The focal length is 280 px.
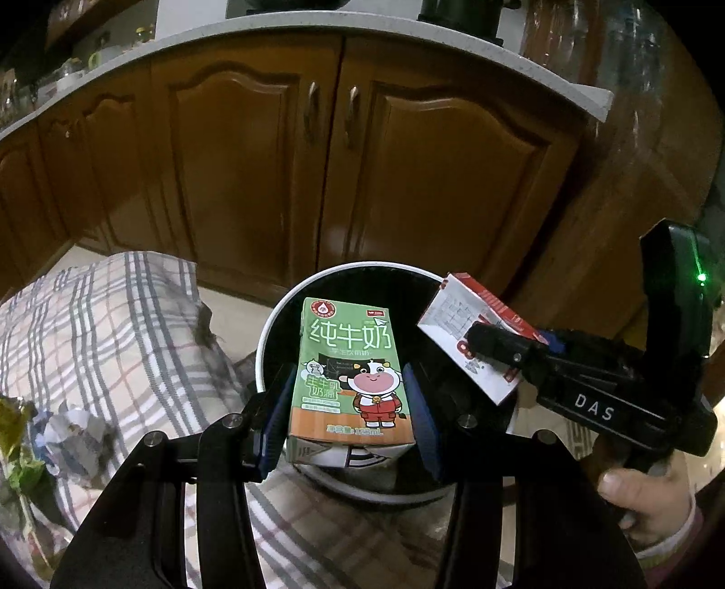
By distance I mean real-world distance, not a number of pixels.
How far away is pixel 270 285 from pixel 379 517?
0.686 meters

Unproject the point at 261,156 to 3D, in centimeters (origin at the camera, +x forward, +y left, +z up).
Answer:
(49.0, 17.6, 28.6)

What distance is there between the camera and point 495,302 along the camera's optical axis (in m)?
0.166

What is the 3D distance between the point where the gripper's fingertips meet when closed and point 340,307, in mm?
36

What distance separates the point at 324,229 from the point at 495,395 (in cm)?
51.0

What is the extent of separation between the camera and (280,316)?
0.207 metres

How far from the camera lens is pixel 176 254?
2.459ft

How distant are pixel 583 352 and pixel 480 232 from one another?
16.65 inches

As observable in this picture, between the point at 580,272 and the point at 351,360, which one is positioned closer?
the point at 351,360

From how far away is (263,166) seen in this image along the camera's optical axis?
507 mm

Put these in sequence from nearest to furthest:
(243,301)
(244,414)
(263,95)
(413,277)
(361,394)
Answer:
1. (244,414)
2. (361,394)
3. (413,277)
4. (263,95)
5. (243,301)

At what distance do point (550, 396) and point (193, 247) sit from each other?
84.9 cm

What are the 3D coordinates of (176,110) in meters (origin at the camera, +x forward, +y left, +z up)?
(0.423, 0.381, 0.416)

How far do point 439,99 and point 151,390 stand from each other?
527 mm

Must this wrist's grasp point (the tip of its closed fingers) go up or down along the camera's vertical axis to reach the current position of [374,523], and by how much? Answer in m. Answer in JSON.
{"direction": "down", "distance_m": 0.113}

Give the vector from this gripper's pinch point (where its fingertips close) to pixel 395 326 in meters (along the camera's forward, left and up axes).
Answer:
(0.159, -0.049, 0.006)

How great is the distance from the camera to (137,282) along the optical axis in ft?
0.751

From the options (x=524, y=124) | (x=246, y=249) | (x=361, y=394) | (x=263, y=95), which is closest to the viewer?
(x=361, y=394)

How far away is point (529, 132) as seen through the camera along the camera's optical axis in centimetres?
34.4

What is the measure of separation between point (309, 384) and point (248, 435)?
0.123 feet

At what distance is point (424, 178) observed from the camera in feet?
1.525

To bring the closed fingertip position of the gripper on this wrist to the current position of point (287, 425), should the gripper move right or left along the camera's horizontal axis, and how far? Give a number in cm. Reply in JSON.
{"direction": "left", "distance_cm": 2.2}

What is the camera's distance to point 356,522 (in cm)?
13.5

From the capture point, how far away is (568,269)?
0.454 meters

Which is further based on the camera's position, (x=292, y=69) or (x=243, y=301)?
(x=243, y=301)

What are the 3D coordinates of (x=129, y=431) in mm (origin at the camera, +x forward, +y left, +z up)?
(138, 158, -95)

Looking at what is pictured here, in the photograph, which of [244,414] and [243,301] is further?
[243,301]
